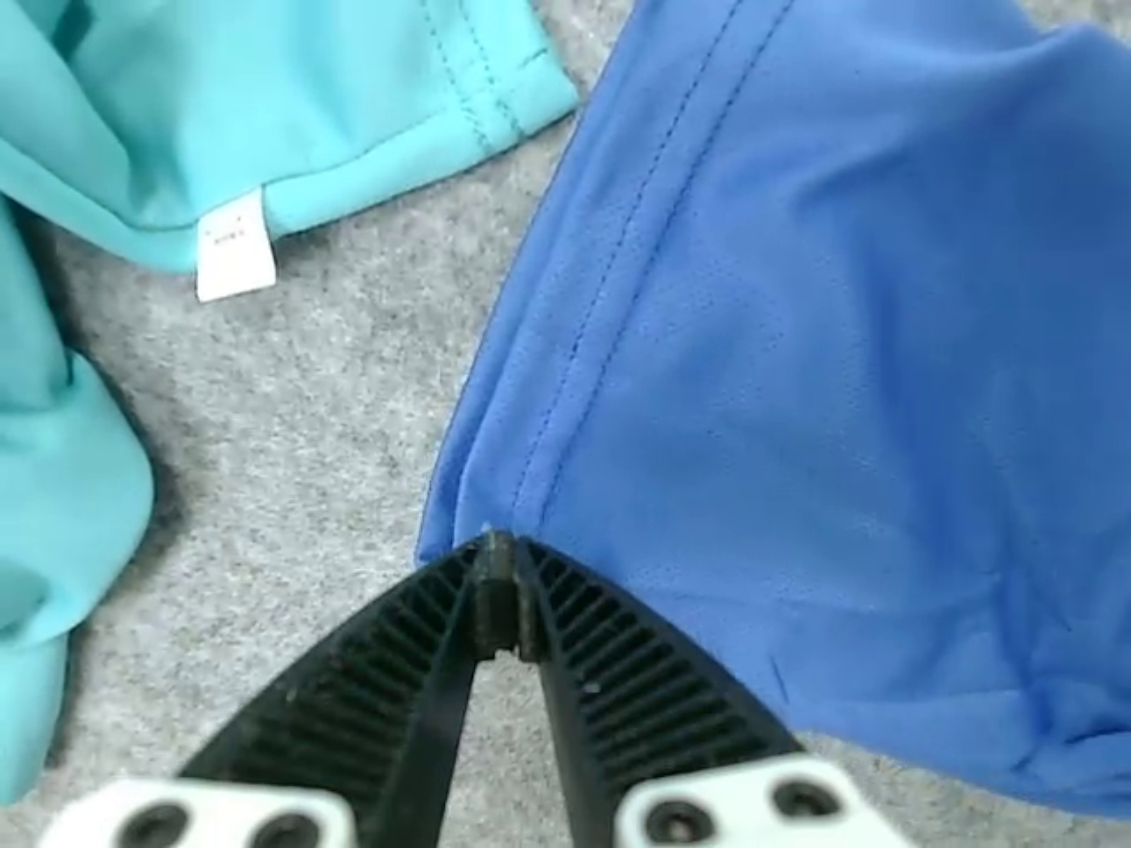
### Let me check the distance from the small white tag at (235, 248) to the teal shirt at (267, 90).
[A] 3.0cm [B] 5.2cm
[A]

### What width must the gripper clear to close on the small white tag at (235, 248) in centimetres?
1.3cm

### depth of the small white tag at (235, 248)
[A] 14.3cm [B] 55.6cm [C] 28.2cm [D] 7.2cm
[A]

